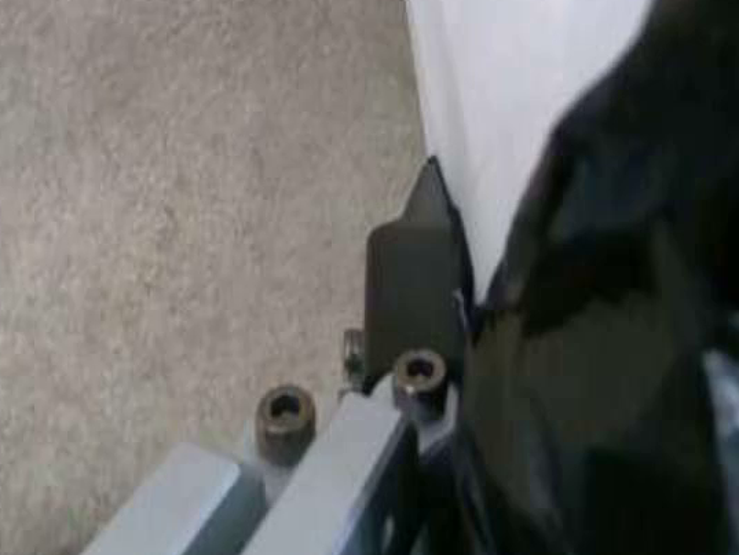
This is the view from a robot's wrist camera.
In this image, the depth of the point at x=416, y=375 is roughly 4.1 inches.
Along the camera's viewing axis, the point at x=439, y=353 is 4.2 inches out.
The estimated depth of the point at x=417, y=457 from the camera is 3.7 inches.
Measured point to point, the point at x=10, y=176 and the point at x=416, y=375 are 9.3 inches apart.
